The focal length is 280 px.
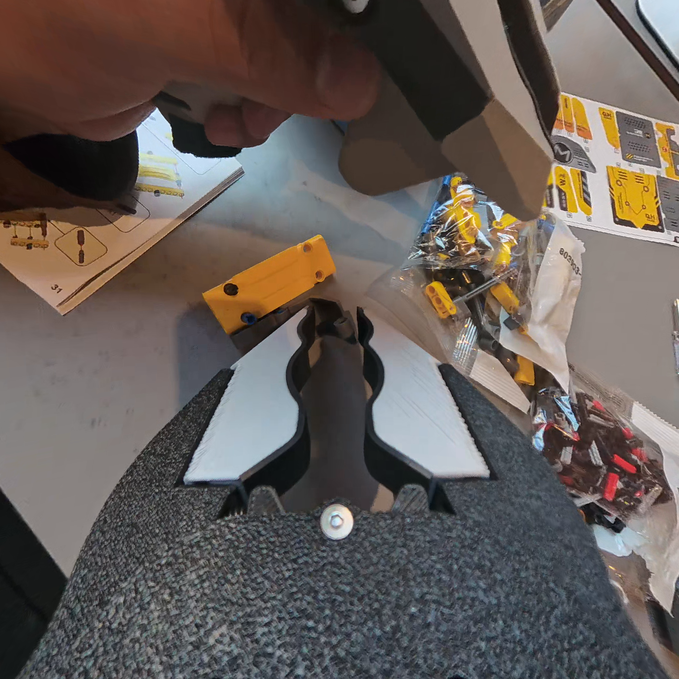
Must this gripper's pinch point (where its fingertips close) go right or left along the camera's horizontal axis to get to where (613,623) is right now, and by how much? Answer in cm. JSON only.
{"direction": "right", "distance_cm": 4.2}

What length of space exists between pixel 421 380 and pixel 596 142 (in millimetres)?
307

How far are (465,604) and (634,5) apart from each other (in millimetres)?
533

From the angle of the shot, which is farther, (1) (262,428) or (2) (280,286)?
(2) (280,286)

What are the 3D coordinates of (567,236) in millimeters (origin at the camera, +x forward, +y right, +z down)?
(181, 144, -65)

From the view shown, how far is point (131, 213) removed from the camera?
0.517 feet

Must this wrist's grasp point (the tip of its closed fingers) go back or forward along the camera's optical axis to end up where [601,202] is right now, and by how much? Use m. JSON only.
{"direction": "forward", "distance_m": 0.079}

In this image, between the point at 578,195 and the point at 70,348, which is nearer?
the point at 70,348

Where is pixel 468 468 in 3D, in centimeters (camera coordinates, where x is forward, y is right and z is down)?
(6.5, 2.9, 2.9)

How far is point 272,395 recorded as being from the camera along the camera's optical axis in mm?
84

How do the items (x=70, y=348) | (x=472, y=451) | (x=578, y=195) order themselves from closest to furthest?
(x=472, y=451) < (x=70, y=348) < (x=578, y=195)

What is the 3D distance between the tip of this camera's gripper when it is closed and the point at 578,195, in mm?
229

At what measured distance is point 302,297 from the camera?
0.17 m

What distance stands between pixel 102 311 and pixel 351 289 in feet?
0.44

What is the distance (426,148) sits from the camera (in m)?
0.09

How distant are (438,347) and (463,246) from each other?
0.210 ft

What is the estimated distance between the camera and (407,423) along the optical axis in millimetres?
76

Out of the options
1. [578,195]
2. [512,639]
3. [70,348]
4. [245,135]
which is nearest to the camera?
[512,639]

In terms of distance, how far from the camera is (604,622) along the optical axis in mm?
43

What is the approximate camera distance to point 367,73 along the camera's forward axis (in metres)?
0.07

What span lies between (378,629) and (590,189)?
32.0cm

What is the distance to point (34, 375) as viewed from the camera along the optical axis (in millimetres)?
137

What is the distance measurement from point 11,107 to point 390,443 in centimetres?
15.0

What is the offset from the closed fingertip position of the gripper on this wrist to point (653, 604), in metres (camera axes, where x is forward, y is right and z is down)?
(0.025, 0.196, 0.179)

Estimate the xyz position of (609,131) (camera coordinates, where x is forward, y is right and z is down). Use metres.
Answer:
(0.249, 0.236, -0.182)

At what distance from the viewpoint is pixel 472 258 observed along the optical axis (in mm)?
176
